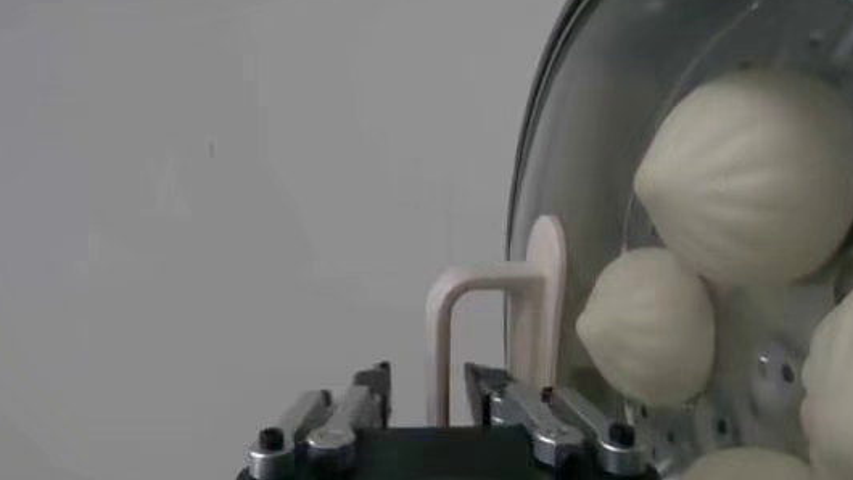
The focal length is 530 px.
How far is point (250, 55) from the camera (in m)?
0.48
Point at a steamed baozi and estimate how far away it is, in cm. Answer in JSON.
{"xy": [749, 173], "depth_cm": 17.1}
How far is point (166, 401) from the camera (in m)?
0.51
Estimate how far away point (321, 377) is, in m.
0.51
